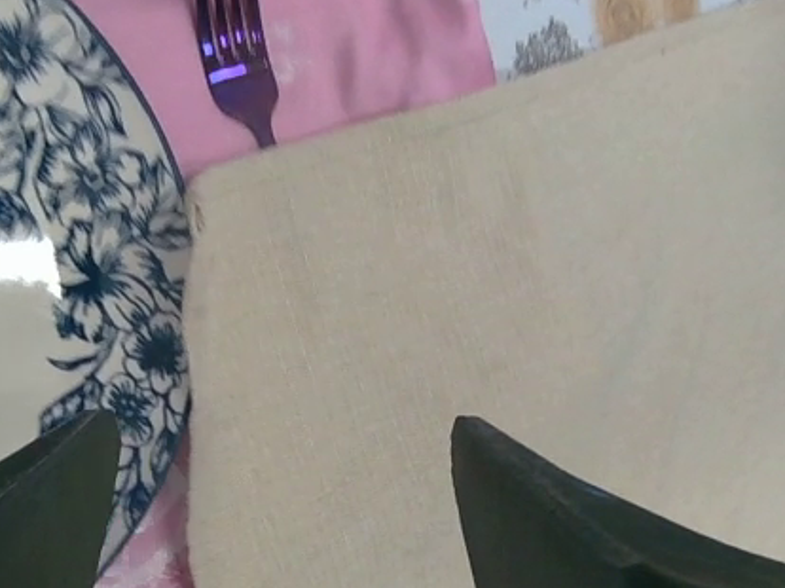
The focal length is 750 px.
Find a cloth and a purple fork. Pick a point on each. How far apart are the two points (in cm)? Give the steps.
Cloth: at (630, 257), depth ≈ 34.1 cm
Purple fork: at (234, 50), depth ≈ 24.0 cm
Offset across the image ≈ 18.4 cm
Depth offset = 34.1 − 24.0 = 10.1 cm
Straight-line distance = √(offset across the image² + depth offset²) = √(18.4² + 10.1²) = 21.0 cm
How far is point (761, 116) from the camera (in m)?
0.383
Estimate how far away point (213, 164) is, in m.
0.241
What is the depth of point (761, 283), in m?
0.389
